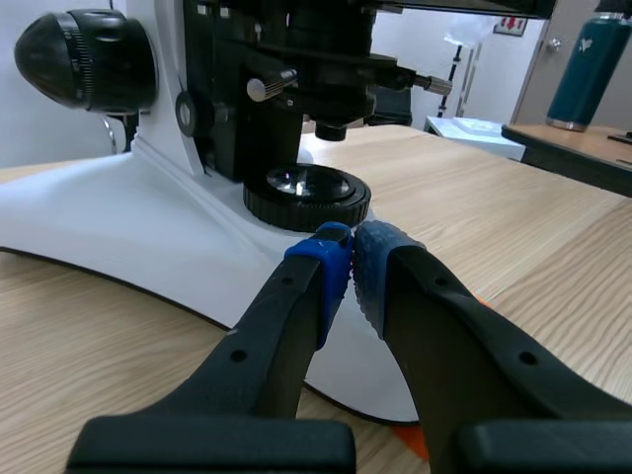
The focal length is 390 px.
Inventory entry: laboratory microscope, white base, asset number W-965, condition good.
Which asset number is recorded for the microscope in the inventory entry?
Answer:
W-965
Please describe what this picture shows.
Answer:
The picture shows a gripper with two dark fingers and blue tips in front of a microscope with a white base on a wooden table, with a teal bottle in the background.
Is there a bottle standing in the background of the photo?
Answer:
Yes, a teal bottle with a dark top stands in the background.
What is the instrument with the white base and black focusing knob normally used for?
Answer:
Viewing very small objects magnified
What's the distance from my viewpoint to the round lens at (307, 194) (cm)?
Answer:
18.3 centimeters
